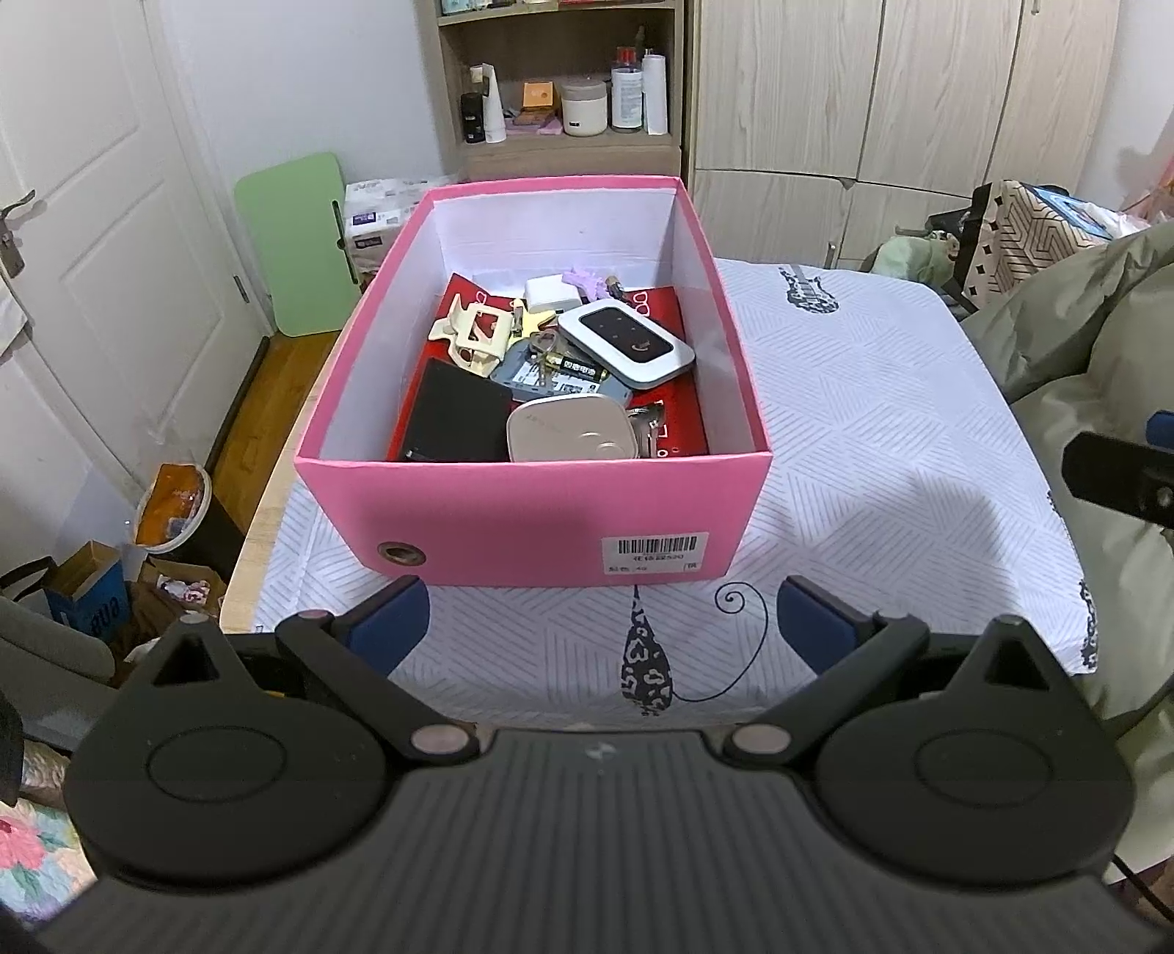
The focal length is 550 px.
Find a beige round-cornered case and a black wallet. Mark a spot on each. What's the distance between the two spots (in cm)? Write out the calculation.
Beige round-cornered case: pixel (571, 439), depth: about 31.3 cm
Black wallet: pixel (456, 412), depth: about 32.0 cm
Gap in the image plane: about 7.1 cm
Depth gap = 32.0 - 31.3 = 0.7 cm
Total distance = sqrt(gap in the image plane^2 + depth gap^2) = sqrt(7.1^2 + 0.7^2) = 7.1 cm
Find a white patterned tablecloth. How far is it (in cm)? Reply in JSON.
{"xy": [881, 456], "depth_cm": 35.4}
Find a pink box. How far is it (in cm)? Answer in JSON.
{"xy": [529, 514], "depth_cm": 24.0}
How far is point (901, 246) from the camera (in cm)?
105.0
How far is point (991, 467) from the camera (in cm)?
34.3
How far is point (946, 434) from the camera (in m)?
0.365
